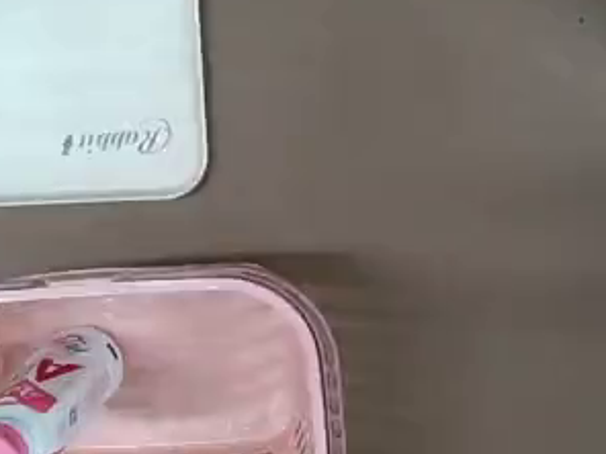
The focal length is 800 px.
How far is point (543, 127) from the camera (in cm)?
61.0
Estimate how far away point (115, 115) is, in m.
0.620
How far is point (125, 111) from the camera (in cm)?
61.9
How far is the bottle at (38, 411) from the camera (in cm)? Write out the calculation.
Physical span ≈ 5.3 cm
Edges: (10, 385), (70, 441)
Span in the image = √((70 - 10)² + (441 - 385)²) = 82 px
Distance from the camera = focal length · physical span / span in the image = 800 · 5.3 / 82 = 51.7 cm
